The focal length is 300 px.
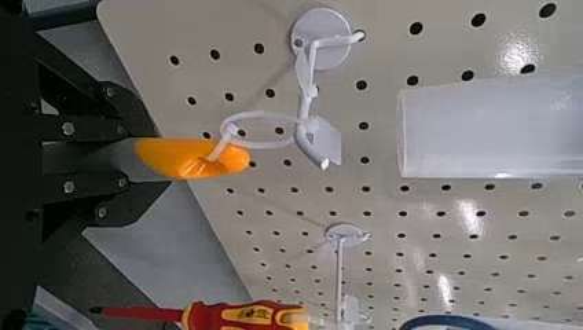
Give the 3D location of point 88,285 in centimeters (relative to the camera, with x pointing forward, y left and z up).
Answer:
(44.3, 30.7, -17.6)

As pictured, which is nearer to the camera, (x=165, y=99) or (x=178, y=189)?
(x=165, y=99)

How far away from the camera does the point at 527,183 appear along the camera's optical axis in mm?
205

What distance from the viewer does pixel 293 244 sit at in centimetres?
29.8

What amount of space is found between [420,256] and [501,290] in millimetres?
98

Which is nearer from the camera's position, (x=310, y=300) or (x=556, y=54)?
(x=556, y=54)

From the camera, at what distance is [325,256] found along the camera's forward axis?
11.90 inches

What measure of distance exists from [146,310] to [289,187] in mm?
160

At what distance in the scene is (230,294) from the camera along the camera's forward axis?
1.606 feet

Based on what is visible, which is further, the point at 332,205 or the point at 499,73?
the point at 332,205

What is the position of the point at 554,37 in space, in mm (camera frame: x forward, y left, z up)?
(147, -129, 65)

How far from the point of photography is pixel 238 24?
168mm

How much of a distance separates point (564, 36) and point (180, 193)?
328 mm

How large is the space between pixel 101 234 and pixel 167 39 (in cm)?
36.0

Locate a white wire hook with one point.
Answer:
(267,131)

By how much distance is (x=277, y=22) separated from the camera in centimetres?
16.4

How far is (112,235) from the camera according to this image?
421 millimetres

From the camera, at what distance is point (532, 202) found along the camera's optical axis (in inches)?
8.51
